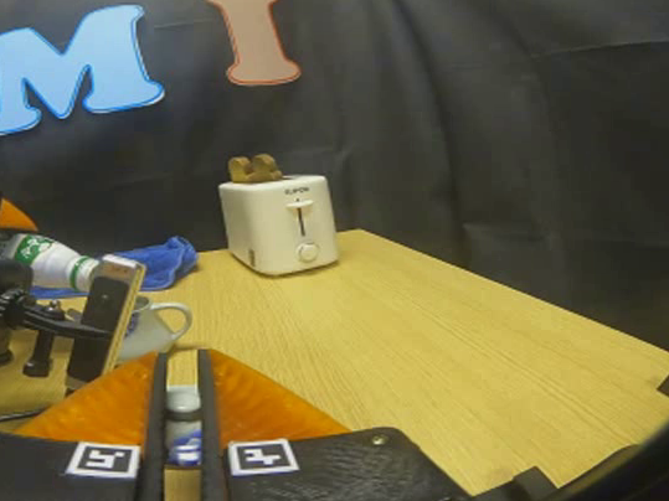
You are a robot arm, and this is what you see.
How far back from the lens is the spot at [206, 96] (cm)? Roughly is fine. Roughly 66 centimeters
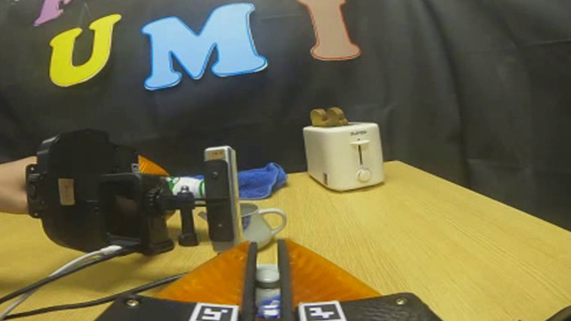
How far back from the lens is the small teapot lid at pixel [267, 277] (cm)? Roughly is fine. Roughly 11 centimeters
